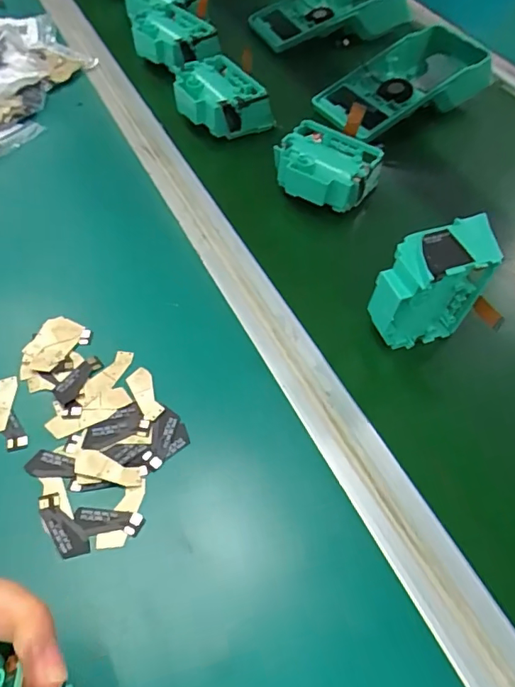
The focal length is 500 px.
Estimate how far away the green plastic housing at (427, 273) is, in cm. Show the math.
Edge pixels: (367, 306), (502, 260)
Physical size ≈ 9.2 cm
Apparent size = √((502 − 367)² + (306 − 260)²) = 143 px
Depth = focal length × physical size ÷ apparent size = 500 × 9.2 ÷ 143 = 32.2 cm
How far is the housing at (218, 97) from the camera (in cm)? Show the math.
Edge pixels: (174, 97), (269, 97)
Physical size ≈ 8.7 cm
Apparent size = 269 − 174 = 95 px
Depth = focal length × physical size ÷ apparent size = 500 × 8.7 ÷ 95 = 45.8 cm
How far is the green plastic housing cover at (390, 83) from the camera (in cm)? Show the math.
Edge pixels: (338, 129), (471, 40)
Physical size ≈ 15.6 cm
Apparent size = √((471 − 338)² + (129 − 40)²) = 160 px
Depth = focal length × physical size ÷ apparent size = 500 × 15.6 ÷ 160 = 48.8 cm
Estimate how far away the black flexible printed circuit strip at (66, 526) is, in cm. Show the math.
Edge pixels: (43, 495), (79, 556)
Physical size ≈ 3.6 cm
Apparent size = √((79 − 43)² + (556 − 495)²) = 71 px
Depth = focal length × physical size ÷ apparent size = 500 × 3.6 ÷ 71 = 25.4 cm
